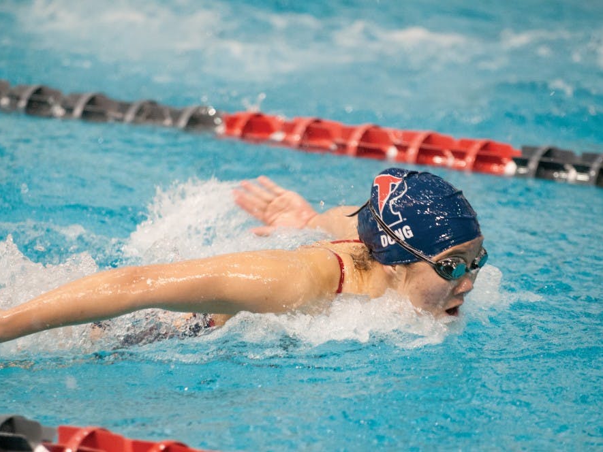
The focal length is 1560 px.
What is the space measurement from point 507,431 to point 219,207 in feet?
13.1

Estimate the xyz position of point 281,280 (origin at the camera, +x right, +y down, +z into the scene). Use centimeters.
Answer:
(-7, 20, 569)

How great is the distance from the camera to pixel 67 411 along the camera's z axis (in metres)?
5.66

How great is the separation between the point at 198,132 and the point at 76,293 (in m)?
7.88

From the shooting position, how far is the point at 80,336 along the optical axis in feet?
21.6

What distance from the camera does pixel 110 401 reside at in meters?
5.80

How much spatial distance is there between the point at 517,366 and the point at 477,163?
5670 mm

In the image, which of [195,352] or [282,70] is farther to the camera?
[282,70]

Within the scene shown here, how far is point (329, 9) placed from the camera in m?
21.1

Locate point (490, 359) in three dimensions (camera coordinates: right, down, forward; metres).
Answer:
(0.79, 0.56, 6.54)

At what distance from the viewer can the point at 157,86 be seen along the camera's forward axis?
1602 cm

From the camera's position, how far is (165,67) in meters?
17.2

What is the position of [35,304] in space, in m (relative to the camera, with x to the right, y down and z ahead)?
(-0.89, 0.26, 5.26)

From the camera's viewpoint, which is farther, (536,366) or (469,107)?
(469,107)

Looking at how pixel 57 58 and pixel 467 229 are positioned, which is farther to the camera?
pixel 57 58

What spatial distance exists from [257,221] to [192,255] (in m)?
0.69

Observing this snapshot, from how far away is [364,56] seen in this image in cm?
1841

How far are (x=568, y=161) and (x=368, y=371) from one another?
224 inches

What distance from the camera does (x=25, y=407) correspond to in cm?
573

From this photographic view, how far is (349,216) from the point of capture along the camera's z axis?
7.20 m

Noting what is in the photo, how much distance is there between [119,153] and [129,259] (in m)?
3.70

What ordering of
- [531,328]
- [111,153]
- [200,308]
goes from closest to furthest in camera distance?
[200,308] < [531,328] < [111,153]

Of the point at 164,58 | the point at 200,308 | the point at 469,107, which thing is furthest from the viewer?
the point at 164,58
